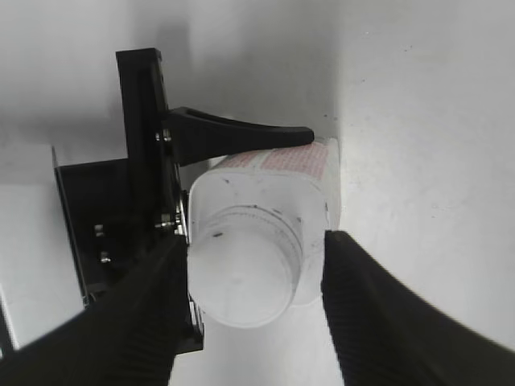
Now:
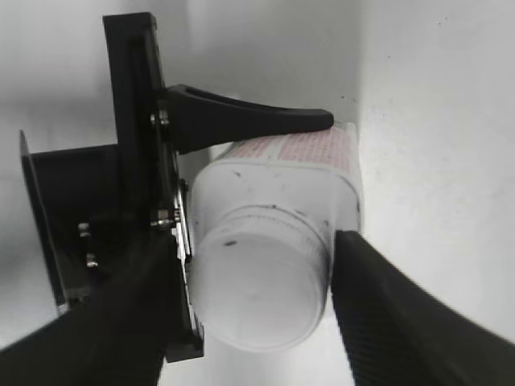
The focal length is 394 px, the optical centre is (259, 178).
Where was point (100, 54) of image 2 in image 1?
[113, 81]
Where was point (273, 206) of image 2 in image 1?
[255, 206]
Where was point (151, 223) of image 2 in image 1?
[156, 225]
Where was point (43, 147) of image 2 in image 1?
[61, 163]
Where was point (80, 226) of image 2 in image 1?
[96, 227]
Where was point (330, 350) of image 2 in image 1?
[323, 349]
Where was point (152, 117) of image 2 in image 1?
[157, 135]
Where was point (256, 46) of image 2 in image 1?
[248, 72]
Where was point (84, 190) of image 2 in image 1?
[99, 197]
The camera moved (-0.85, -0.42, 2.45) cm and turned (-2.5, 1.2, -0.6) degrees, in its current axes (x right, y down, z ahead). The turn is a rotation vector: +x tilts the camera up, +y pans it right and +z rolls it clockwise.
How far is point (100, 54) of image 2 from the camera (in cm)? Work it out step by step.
Same point in image 1: (113, 81)
Lens distortion: small
Without the rotation = (113, 81) rotated by (2.5, -1.2, 0.6) degrees = (103, 60)
Shift in y = 60 - 54 = 6 px, too small to triangulate
Estimated depth: about 21.8 cm
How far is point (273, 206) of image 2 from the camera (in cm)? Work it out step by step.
Same point in image 1: (255, 206)
Lens distortion: small
Without the rotation = (255, 206) rotated by (2.5, -1.2, 0.6) degrees = (247, 189)
Shift in x = 247 - 273 = -26 px
Pixels from centre = 247 - 259 = -12 px
Depth = (focal length * move right - pixels from centre * move ahead) / shift = (394 * (-0.85) - (-12) * 2.45) / (-26) = (-334.9 - (-29.4)) / (-26) = -305.5 / (-26) = 11.8 cm
